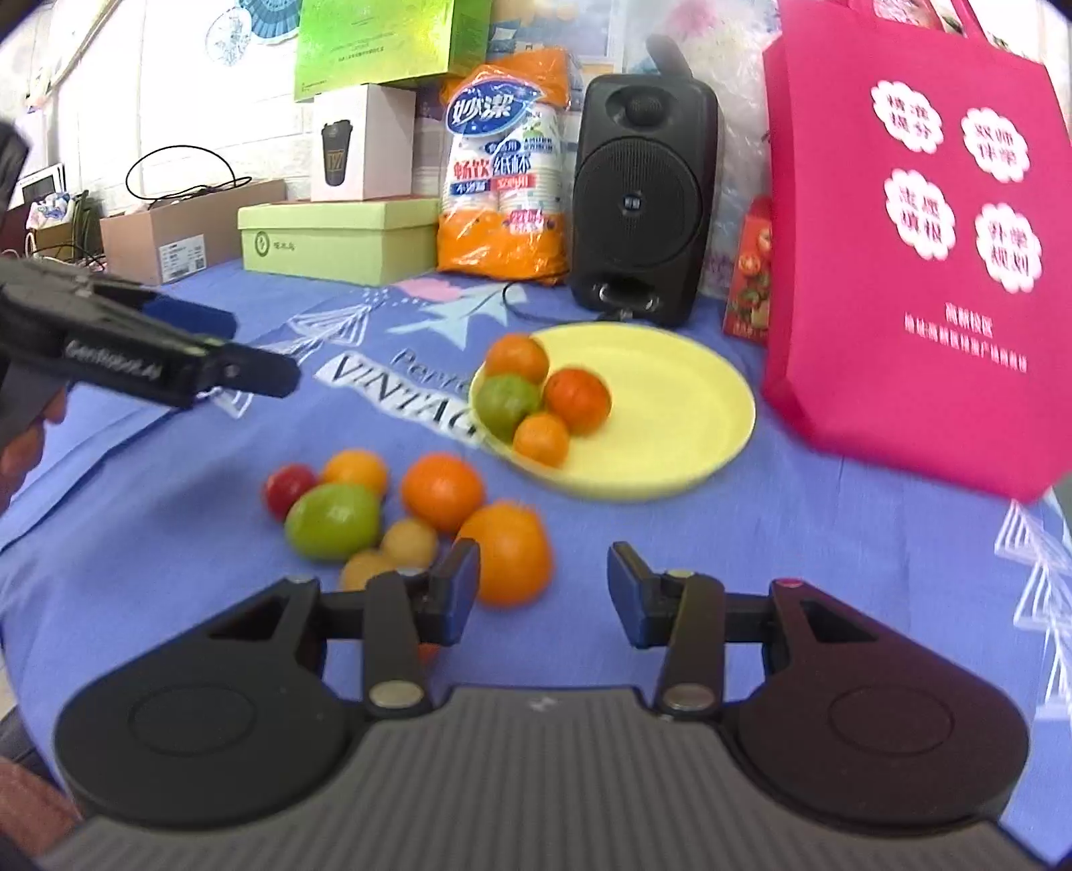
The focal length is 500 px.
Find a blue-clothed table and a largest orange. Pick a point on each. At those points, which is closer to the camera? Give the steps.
Blue-clothed table: pixel (837, 535), depth ~ 23.6 cm
Largest orange: pixel (510, 551), depth ~ 18.9 cm
Compare the depths: 18.9 < 23.6
Closer to the camera: largest orange
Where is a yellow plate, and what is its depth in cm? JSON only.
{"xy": [668, 402], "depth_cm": 33.5}
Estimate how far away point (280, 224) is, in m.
0.524
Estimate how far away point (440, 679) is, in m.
0.170
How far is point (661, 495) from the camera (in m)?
0.258
